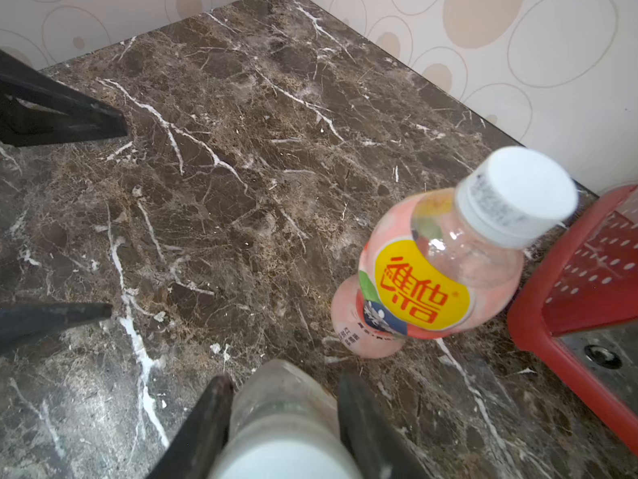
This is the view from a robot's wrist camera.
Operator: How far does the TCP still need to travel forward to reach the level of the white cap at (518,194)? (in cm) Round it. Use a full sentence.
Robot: The forward distance from the fingertips along the gripper's axis to the white cap at (518,194) is 2 cm.
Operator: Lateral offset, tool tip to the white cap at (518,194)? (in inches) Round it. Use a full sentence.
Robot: The left-right offset of the white cap at (518,194) with respect to the end effector is 3 in to the right.
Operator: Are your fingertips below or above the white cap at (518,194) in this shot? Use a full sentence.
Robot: The fingertips appear below the white cap at (518,194) in the shot.
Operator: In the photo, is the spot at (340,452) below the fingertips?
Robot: Yes.
